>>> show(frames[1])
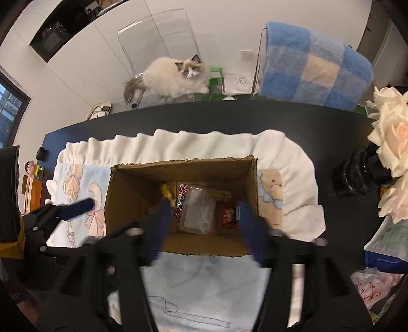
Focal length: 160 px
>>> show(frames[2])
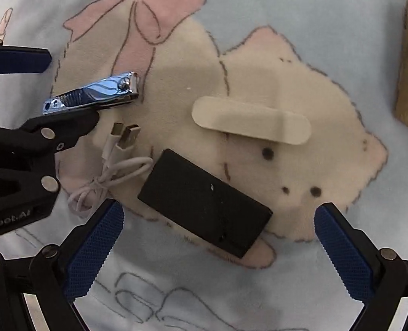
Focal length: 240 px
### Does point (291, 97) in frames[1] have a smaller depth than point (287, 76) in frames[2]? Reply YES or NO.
NO

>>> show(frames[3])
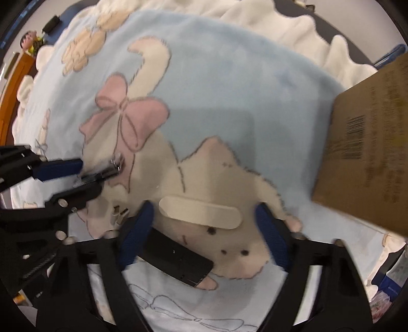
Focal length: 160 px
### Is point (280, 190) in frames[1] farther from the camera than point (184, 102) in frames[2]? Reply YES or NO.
YES

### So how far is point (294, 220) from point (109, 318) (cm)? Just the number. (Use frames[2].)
15.5

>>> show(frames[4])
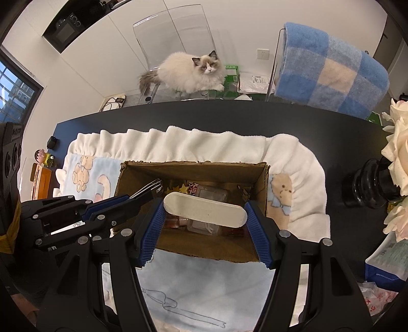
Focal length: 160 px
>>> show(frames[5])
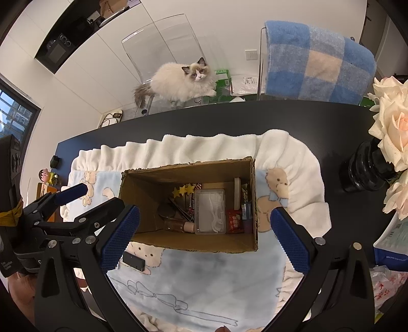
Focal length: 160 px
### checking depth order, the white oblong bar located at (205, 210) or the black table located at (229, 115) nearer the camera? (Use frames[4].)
white oblong bar

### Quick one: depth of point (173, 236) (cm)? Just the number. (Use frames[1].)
23.7

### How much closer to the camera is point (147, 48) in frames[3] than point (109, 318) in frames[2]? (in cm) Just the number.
2.0

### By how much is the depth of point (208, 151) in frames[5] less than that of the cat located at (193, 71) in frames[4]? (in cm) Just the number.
34.7

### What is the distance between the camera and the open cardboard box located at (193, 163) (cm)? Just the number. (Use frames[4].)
18.0

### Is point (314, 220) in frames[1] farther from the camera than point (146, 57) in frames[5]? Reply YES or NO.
NO

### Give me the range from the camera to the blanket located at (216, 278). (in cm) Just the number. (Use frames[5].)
25.0

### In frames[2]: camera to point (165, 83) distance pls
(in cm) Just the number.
12.6

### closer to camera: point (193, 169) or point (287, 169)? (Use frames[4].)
point (193, 169)

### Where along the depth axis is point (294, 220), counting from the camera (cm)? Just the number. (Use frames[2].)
12.7

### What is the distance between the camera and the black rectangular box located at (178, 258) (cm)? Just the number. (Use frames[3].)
11.2

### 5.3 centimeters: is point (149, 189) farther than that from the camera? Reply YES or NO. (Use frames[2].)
YES

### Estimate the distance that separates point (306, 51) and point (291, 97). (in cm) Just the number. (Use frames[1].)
19.9

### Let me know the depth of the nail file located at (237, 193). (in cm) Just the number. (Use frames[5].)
26.0

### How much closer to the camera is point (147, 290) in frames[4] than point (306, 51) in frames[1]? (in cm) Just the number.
5.5

